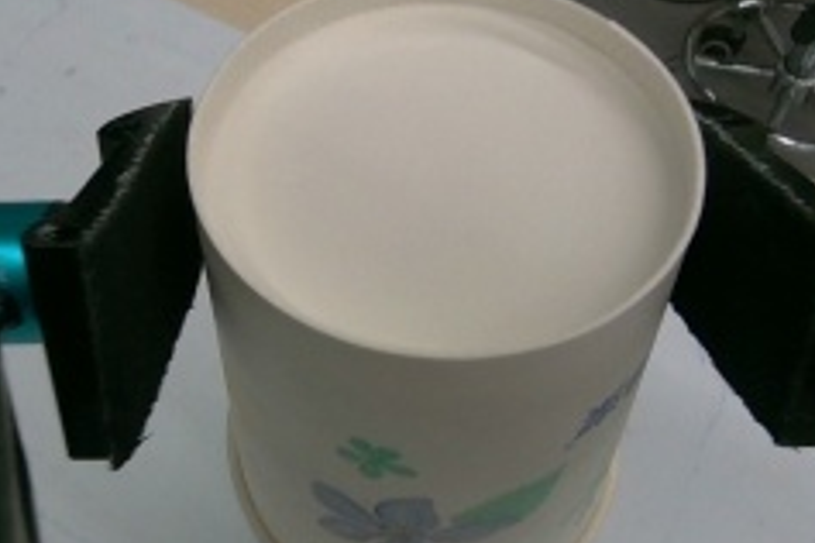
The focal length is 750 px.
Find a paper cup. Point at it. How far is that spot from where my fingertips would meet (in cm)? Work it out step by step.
Where the fingertips would meet: pixel (423, 234), depth: about 11.2 cm
Paper cup: pixel (448, 152), depth: about 9.2 cm
Ahead = object depth - fingertip depth = 9.2 - 11.2 = -2.0 cm
Right of the fingertips: about 0.2 cm
Down from the fingertips: about -1.1 cm
Straight-line distance = sqrt(ahead^2 + right^2 + down^2) = sqrt((-2.0)^2 + 0.2^2 + (-1.1)^2) = 2.3 cm
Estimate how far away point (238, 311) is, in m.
0.084
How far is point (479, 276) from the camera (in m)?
0.082
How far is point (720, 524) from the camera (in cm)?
22.0
